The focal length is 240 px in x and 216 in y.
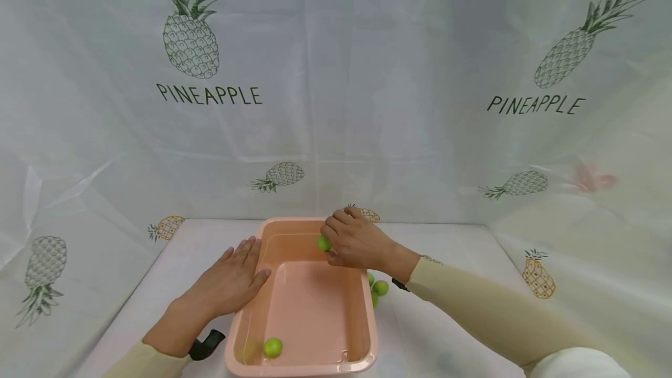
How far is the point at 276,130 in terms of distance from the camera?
1.638ft

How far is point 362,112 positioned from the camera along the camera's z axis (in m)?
0.48

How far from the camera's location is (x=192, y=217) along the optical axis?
762 millimetres

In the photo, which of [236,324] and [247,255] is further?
[247,255]

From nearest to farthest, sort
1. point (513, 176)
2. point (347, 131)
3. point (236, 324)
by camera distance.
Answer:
1. point (236, 324)
2. point (347, 131)
3. point (513, 176)

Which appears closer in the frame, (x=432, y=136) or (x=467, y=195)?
(x=432, y=136)

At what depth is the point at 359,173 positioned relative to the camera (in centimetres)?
60.4

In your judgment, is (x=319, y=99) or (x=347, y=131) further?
(x=347, y=131)

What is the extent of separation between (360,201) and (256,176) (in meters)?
0.30

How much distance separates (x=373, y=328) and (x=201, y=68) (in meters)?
0.55

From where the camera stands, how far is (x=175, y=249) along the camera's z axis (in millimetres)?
679

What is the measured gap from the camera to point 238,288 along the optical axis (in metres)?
0.38

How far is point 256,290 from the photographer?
1.320 ft

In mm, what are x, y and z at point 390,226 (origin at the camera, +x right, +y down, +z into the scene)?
(183, 139, 791)

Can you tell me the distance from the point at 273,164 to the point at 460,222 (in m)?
0.61

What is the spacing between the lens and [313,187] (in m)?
0.64

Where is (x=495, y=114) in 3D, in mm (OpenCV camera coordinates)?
(311, -161, 464)

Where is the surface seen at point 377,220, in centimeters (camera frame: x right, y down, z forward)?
(13.5, 11.1, 76.5)

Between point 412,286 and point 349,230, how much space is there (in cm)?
14.0

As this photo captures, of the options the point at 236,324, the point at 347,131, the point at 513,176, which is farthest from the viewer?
the point at 513,176

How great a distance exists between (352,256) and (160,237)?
0.56 metres

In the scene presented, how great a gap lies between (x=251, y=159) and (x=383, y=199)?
379 mm

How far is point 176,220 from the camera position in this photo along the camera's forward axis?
0.73 meters
